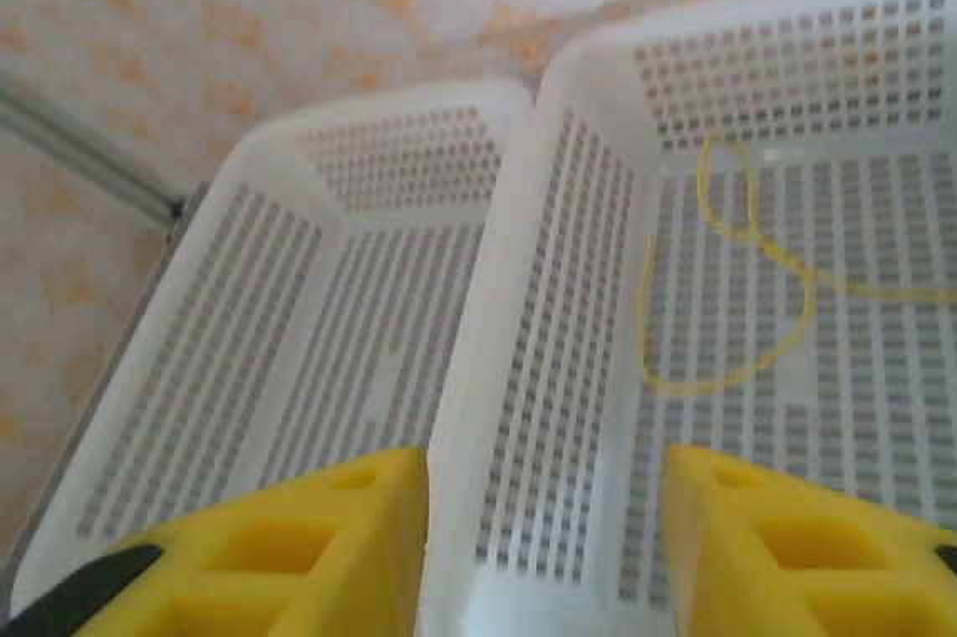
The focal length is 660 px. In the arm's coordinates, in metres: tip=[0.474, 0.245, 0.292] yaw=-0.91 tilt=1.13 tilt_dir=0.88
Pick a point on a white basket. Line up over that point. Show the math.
White basket: pixel (895, 96)
Where the gripper would land: (795, 624)
Gap right in the picture ~ 0.114 m
Gap up in the picture ~ 0.251 m
Picture right, in the arm's axes = (cos(yaw), sin(yaw)) = (cos(-0.91), sin(-0.91)) = (0.614, -0.790)
Picture up, in the arm's axes = (-sin(yaw), cos(yaw)) = (0.790, 0.614)
Move = gap right * picture right + gap up * picture up = 0.114 * (0.614, -0.790) + 0.251 * (0.790, 0.614) = (0.268, 0.064) m
New position = tip + move = (0.474, 0.245) + (0.268, 0.064) = (0.742, 0.309) m
Length of the move = sqrt(0.268**2 + 0.064**2) = 0.276 m
Already lined up (within 0.02 m)? 0.276 >= 0.02, so no
